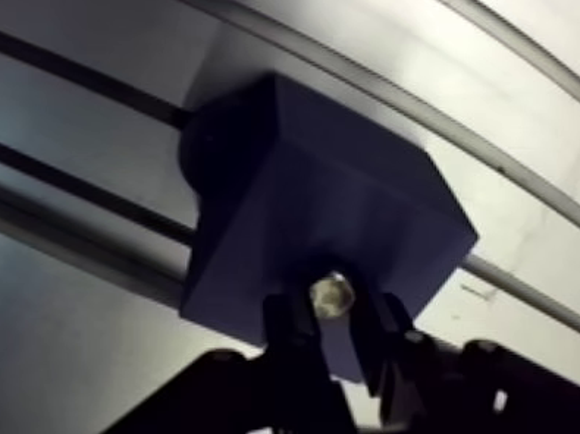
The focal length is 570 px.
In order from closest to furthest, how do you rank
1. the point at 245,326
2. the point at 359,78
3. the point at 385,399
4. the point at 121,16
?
the point at 385,399, the point at 245,326, the point at 121,16, the point at 359,78

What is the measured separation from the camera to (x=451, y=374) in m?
0.116

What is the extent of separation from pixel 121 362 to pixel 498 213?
0.660 feet

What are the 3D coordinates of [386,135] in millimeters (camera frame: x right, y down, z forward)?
(39, -33, 224)

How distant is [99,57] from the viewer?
0.214m

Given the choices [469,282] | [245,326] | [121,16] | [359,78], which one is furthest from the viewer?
[469,282]

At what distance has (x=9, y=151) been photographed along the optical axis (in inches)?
9.22

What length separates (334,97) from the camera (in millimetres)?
228

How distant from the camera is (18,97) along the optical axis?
0.720ft

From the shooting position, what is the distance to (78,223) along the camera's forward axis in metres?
0.250

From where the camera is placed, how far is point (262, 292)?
0.599 feet

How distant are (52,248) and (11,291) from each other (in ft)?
0.114

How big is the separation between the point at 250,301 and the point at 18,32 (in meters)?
0.146

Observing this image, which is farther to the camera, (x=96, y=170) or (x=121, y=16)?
(x=96, y=170)

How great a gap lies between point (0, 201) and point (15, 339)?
7.6cm

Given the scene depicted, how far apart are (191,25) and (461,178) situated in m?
0.133

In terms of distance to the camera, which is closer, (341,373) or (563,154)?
(341,373)

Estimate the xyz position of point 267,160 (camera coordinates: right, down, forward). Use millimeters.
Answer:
(-6, -16, 163)

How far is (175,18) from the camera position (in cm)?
21.0

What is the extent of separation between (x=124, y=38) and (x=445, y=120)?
0.140 metres

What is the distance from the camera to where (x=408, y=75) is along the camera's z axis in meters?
0.224

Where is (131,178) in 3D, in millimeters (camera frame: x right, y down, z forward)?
(-69, -17, 240)

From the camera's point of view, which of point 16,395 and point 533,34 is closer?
point 533,34
